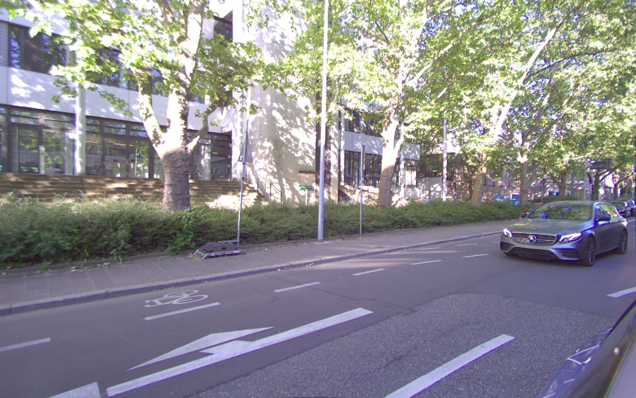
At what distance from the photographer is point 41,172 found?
598 inches

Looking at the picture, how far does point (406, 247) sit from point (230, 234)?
17.8 feet

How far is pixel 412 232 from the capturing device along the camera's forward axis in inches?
515

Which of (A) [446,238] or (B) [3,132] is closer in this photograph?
(A) [446,238]

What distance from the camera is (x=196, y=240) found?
8299 millimetres

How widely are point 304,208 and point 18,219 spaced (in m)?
8.13

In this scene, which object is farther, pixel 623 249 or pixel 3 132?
pixel 3 132

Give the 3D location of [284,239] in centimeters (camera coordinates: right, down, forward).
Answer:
(-90, 131, 997)

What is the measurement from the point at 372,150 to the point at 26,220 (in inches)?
1122

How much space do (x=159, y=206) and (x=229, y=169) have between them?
14.6 m

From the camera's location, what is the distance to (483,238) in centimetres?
1279

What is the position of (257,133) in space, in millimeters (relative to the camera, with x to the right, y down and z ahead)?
(-3254, -3469, 19091)

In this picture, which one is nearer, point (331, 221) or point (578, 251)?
point (578, 251)

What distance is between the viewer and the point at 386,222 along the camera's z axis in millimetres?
13130

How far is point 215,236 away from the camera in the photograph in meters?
8.56

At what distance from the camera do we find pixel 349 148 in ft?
98.3

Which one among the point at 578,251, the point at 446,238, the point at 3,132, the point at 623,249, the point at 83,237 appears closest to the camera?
the point at 83,237

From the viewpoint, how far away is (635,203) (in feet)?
99.4

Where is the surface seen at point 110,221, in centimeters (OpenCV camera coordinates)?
(-433, 53, 702)

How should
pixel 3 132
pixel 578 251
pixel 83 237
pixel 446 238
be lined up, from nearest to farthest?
1. pixel 83 237
2. pixel 578 251
3. pixel 446 238
4. pixel 3 132

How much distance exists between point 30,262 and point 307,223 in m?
7.09

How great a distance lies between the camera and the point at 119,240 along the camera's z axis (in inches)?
277

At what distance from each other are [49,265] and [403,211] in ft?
38.7
